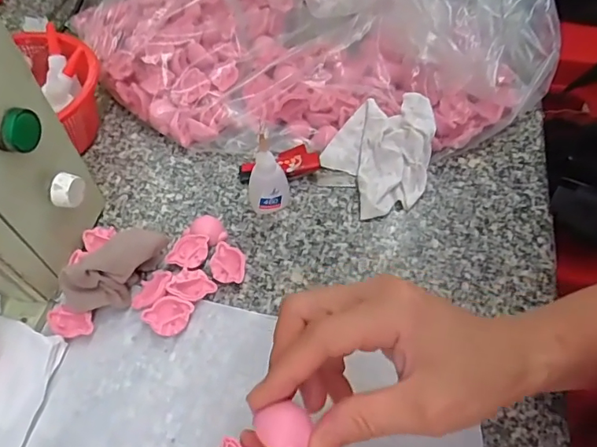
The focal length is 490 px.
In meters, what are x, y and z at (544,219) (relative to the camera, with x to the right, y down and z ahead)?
(0.215, -0.003, 0.430)

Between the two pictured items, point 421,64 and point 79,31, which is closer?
point 421,64

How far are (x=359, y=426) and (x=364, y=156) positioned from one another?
28.0 centimetres

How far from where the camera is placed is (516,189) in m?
0.45

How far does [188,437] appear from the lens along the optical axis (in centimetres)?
33.3

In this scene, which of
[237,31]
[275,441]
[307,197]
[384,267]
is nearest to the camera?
[275,441]

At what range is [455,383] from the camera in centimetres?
21.1

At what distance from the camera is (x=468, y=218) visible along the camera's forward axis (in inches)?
16.99

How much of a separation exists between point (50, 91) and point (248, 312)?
0.854 feet

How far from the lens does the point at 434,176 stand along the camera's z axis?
0.46 metres

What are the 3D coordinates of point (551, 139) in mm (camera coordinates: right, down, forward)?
(363, -120, 702)

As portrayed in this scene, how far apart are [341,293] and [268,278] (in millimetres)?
168

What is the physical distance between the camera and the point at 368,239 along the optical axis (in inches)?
16.60

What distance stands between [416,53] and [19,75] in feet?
1.10

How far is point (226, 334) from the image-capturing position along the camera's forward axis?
37.4 centimetres

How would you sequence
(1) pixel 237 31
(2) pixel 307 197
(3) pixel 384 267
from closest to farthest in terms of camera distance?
(3) pixel 384 267 → (2) pixel 307 197 → (1) pixel 237 31

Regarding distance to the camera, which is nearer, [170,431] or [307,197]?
[170,431]

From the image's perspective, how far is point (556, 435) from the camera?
1.088ft

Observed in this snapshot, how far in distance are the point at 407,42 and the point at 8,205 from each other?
0.38m

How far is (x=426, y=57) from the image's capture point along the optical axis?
0.46 meters

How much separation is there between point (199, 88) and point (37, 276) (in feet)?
0.77

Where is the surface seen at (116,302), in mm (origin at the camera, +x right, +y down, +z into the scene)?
(-142, 61, 378)

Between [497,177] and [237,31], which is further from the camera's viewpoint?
[237,31]
